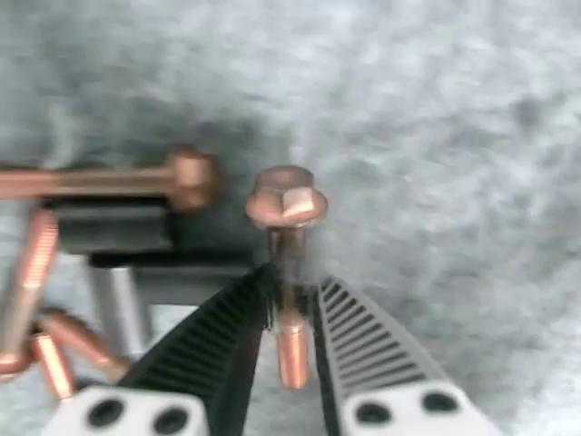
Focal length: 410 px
How far into the scene is the copper-coloured metal bolt seen at [286, 204], counting from the camera in m? Roughly is fine.

0.10 metres

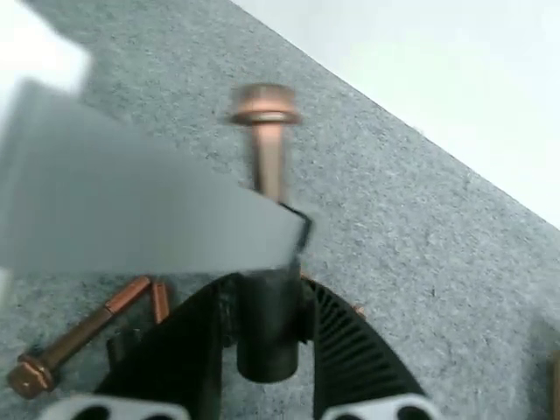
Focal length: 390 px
How far into the scene is the bolt seen at [264, 150], counting from the camera in m? Roughly is fine.

0.11 metres

